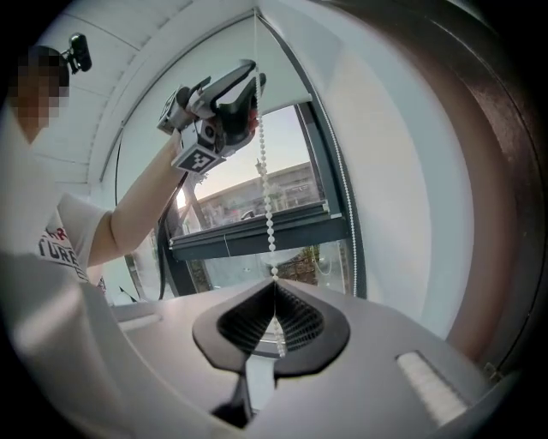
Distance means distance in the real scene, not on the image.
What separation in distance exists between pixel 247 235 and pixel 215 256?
0.21m

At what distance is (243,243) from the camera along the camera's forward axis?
18.78 inches

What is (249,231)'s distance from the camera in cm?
45.9

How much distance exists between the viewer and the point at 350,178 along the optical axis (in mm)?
326

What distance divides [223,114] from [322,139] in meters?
0.29

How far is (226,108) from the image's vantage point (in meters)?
0.16

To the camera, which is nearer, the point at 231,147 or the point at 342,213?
the point at 231,147

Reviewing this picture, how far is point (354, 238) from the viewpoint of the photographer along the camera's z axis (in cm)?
35.1

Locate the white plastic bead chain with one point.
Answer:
(265, 180)

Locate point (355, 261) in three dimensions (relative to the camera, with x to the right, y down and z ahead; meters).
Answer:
(0.244, 0.140, 0.360)

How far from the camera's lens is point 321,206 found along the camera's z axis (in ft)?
1.28

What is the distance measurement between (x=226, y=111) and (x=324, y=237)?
1.334 ft

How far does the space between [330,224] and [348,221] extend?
0.173 ft

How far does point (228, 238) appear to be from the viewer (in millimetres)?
486

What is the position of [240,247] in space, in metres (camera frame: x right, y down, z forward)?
(-0.147, 0.116, 0.483)

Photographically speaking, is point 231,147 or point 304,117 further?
point 304,117

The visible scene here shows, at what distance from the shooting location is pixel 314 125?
0.34 meters
